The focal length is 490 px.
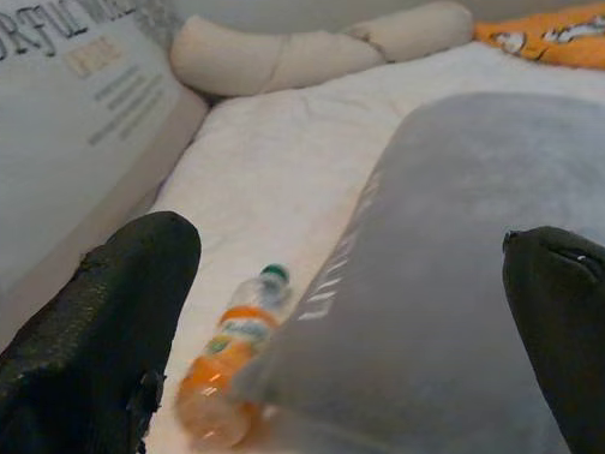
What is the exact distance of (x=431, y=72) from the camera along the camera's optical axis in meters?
1.015

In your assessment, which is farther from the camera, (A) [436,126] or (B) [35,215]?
(B) [35,215]

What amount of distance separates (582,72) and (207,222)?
27.42 inches

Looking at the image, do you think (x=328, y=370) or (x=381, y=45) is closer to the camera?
(x=328, y=370)

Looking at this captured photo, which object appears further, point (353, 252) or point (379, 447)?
point (353, 252)

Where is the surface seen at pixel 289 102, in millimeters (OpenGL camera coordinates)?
(-27, 273, -1066)

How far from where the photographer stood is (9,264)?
492mm

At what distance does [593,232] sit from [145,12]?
110.1 cm

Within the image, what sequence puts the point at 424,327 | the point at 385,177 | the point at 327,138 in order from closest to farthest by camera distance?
the point at 424,327 → the point at 385,177 → the point at 327,138

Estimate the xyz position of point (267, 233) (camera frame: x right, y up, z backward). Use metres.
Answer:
(-0.044, -0.008, -0.616)

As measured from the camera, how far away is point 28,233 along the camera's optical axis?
52.4 centimetres

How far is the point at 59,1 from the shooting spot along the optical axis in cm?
76.7

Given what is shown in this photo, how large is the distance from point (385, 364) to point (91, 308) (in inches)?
8.73

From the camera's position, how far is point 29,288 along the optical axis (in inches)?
19.98

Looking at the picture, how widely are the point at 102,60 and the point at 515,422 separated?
0.799 metres

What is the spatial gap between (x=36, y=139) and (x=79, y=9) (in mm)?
356

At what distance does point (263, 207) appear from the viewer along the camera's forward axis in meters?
0.681

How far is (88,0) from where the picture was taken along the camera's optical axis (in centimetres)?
85.7

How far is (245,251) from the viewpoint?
0.593m

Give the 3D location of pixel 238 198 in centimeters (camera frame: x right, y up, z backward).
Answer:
(-9.4, 4.2, -72.4)

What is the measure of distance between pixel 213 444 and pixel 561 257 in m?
0.354

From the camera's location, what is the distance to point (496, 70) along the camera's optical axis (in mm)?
940

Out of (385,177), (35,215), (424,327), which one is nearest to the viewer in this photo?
(424,327)
